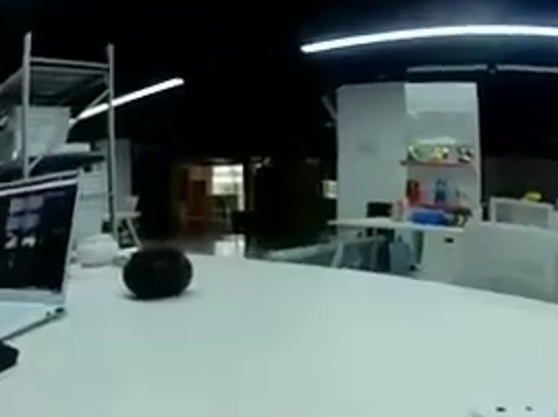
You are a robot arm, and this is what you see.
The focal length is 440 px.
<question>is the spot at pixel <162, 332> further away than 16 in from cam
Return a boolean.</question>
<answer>true</answer>
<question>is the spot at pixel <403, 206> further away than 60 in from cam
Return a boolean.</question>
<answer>true</answer>
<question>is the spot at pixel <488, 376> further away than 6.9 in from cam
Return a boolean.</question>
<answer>true</answer>
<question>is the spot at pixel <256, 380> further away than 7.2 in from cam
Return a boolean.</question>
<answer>true</answer>
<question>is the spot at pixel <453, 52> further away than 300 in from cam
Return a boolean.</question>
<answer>false</answer>
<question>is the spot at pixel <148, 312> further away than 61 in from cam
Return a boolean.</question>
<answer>false</answer>
